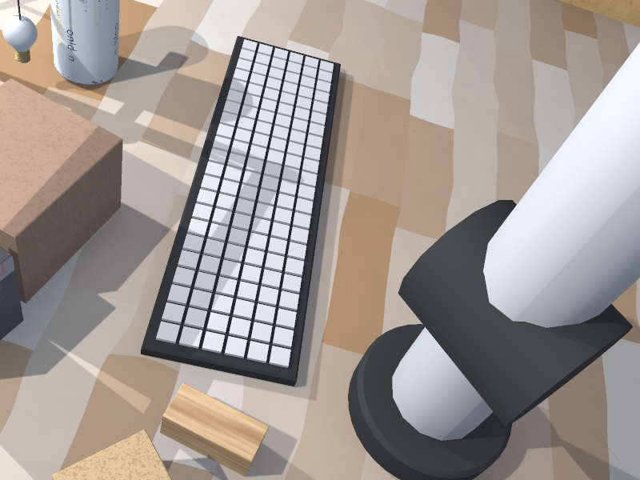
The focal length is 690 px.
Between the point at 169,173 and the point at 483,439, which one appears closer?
the point at 483,439

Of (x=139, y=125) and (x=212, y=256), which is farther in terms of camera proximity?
(x=139, y=125)

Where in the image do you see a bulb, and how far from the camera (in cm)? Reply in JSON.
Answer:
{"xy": [20, 36], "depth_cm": 63.7}

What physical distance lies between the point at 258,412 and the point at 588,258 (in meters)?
0.304

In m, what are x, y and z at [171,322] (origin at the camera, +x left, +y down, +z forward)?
(0.124, 0.069, 0.575)

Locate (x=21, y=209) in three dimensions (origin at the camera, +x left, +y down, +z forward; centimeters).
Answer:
(22.3, -2.3, 51.4)

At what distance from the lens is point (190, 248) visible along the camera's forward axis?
62.1 cm

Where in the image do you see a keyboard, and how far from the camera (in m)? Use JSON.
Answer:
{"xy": [250, 220], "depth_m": 0.662}

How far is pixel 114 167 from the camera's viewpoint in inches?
23.39

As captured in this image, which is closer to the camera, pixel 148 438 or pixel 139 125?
pixel 148 438

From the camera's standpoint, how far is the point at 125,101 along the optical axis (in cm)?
73.6

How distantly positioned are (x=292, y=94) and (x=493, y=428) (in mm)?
424

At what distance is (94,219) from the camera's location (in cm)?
61.0

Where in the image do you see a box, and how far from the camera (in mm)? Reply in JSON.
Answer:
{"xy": [51, 183], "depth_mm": 534}

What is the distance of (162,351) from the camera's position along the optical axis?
22.01 inches

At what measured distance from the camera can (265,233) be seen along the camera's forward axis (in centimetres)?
65.3

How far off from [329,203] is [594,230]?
1.277 feet

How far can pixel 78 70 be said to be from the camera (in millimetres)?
716

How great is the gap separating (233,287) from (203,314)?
0.039 metres

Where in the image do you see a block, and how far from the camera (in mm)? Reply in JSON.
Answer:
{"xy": [213, 429], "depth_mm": 509}

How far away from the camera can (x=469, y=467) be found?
0.539 m
